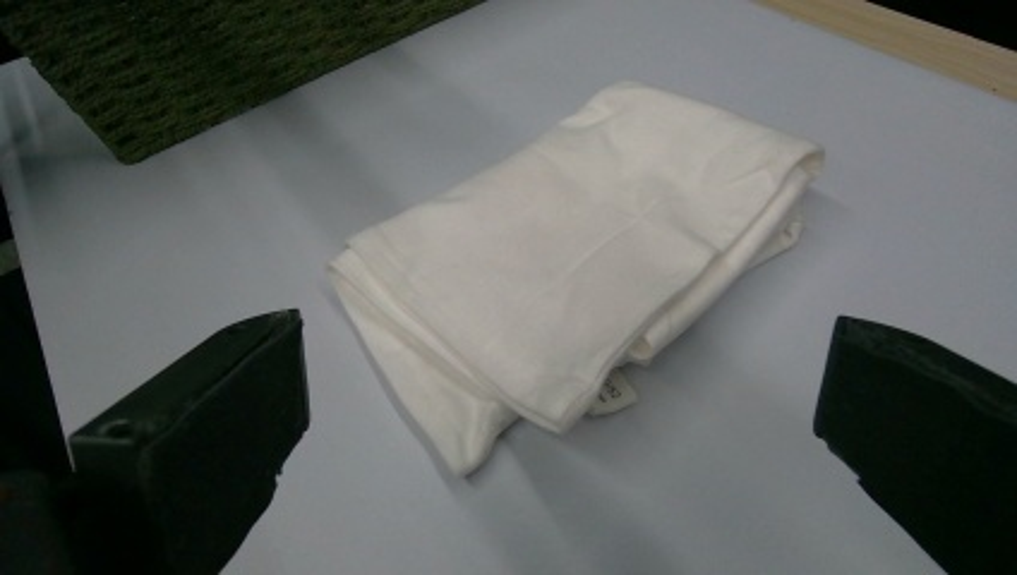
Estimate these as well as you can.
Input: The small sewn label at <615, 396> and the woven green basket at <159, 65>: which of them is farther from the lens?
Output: The farther one is the woven green basket.
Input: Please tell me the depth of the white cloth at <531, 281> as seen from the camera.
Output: It's about 22.9 centimeters away.
